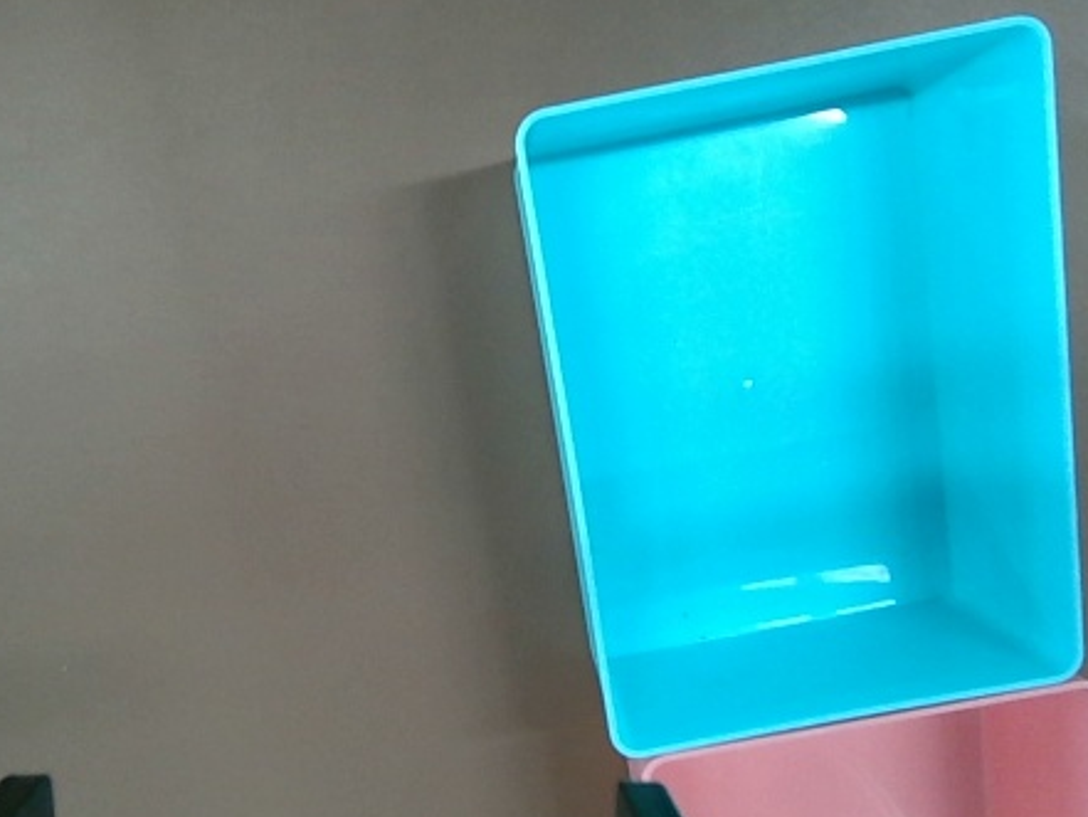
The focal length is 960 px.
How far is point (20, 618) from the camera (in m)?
0.573
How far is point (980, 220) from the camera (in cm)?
48.0
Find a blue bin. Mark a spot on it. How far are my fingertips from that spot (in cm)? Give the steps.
Where the fingertips would meet: at (345, 803), depth: about 16.4 cm
Blue bin: at (800, 280), depth: about 53.7 cm
Ahead = object depth - fingertip depth = 53.7 - 16.4 = 37.3 cm
Right of the fingertips: about 23.2 cm
Down from the fingertips: about -15.9 cm
Straight-line distance = sqrt(ahead^2 + right^2 + down^2) = sqrt(37.3^2 + 23.2^2 + (-15.9)^2) = 46.7 cm
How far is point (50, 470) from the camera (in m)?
0.557
